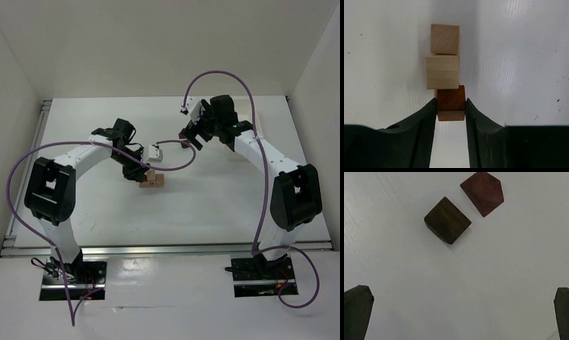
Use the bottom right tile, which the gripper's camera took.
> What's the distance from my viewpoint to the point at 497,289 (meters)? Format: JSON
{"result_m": 0.328}
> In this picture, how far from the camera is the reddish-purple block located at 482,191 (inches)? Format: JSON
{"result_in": 12.3}
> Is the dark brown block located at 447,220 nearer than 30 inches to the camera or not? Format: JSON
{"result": true}
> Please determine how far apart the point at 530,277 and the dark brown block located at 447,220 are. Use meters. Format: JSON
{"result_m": 0.109}
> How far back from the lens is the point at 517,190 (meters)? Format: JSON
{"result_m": 0.336}
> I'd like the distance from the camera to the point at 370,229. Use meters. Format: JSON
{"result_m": 0.298}
